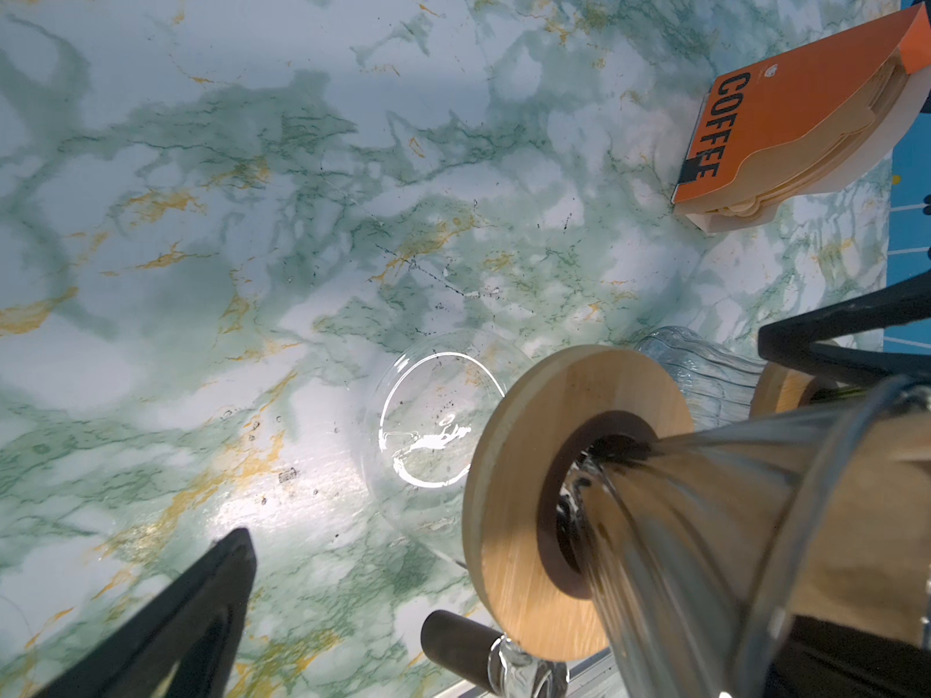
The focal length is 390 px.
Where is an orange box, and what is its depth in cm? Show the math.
Position in the image: (792, 120)
Edges: (779, 55), (830, 192)
Span in pixels = √((830 - 779)² + (192 - 55)²) = 146 px
Actual span ≈ 10.3 cm
Distance from the camera = focal length · actual span / span in pixels = 390 · 10.3 / 146 = 27.5 cm
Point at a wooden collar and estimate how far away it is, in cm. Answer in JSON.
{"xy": [512, 484], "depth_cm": 11.7}
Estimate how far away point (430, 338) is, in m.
0.236
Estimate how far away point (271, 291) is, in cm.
19.6
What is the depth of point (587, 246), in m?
0.285
